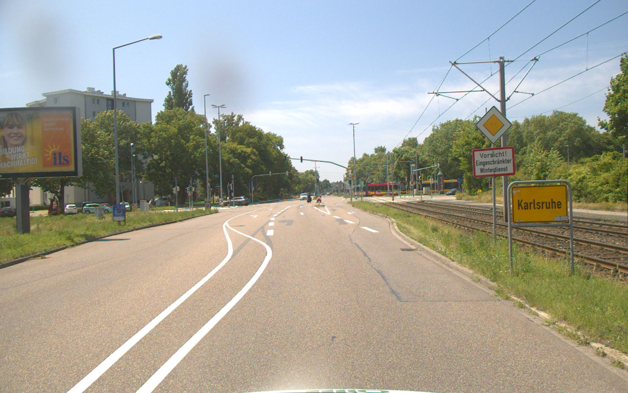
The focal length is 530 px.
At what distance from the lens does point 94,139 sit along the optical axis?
215 ft

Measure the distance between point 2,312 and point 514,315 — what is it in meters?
6.95

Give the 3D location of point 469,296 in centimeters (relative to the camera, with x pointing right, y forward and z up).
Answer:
(223, 786, -146)

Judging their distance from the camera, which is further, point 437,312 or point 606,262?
point 606,262

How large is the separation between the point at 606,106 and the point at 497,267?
1135 inches

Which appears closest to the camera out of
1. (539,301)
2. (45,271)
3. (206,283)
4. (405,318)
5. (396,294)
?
(405,318)

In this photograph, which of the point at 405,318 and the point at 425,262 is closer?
the point at 405,318

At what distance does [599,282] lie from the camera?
7465mm

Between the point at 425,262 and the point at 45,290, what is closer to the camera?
the point at 45,290

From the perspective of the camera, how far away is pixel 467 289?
838 centimetres

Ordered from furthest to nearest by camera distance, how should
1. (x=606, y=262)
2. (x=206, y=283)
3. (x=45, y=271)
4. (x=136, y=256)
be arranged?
1. (x=136, y=256)
2. (x=45, y=271)
3. (x=606, y=262)
4. (x=206, y=283)

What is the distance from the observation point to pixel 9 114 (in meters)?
22.5

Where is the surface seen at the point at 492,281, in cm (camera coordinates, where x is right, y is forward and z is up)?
(285, 870, -139)

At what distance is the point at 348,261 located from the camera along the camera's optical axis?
12078mm

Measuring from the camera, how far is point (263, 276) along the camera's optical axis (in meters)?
9.92

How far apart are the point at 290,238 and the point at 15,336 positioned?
12826mm

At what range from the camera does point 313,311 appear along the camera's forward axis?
6.90 m

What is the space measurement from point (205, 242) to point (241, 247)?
299cm

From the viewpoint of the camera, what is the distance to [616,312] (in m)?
6.01

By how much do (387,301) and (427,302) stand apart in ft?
1.88

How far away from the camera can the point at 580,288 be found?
7.20m

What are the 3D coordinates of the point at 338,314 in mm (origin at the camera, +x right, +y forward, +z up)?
(249, 6730, -1469)

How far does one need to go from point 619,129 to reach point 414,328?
33513 mm
